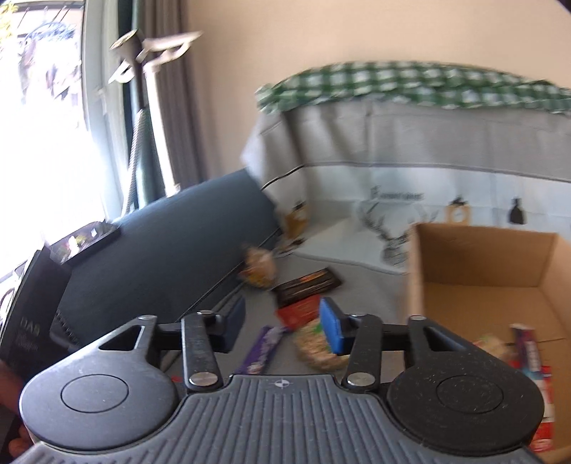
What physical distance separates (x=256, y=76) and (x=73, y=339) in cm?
93.7

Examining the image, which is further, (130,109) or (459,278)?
(130,109)

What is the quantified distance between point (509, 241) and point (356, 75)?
0.524 meters

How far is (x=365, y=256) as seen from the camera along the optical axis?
1.752 feet

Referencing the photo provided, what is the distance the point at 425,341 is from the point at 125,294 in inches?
12.15

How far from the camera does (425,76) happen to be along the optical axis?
497 millimetres

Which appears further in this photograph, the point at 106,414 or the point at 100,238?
the point at 100,238

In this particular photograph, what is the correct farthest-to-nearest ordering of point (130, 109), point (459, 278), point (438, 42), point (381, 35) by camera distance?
point (130, 109) > point (381, 35) > point (438, 42) > point (459, 278)

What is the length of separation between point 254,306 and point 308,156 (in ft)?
1.310

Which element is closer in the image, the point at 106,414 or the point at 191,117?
the point at 106,414

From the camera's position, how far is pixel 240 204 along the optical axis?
0.514m

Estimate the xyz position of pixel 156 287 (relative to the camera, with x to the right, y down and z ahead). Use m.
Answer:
(-0.164, 0.062, 0.316)

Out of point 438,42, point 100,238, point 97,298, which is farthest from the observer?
point 438,42

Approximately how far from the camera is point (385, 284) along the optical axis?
1.453 ft

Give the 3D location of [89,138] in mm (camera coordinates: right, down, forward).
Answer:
(-792, -414, 826)

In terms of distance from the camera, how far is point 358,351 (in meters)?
0.070

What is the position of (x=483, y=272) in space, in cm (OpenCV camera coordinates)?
(32.3, 5.3, 33.9)

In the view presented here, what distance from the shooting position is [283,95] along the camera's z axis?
0.608 metres

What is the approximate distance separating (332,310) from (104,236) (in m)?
0.320

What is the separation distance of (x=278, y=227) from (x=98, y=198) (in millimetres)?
821

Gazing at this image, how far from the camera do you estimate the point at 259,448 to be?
3.7 cm

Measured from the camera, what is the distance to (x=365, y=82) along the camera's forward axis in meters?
0.555

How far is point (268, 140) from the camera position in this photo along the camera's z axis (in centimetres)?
63.1
